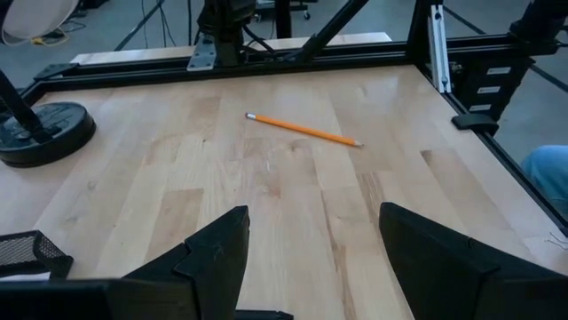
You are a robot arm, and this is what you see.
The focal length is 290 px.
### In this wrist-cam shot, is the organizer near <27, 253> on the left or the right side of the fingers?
Left

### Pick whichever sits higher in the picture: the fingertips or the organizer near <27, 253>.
The fingertips

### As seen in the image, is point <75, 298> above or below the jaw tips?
Below

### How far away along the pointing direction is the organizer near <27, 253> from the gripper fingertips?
Around 123 mm

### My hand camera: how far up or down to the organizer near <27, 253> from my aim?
Down by 114 mm

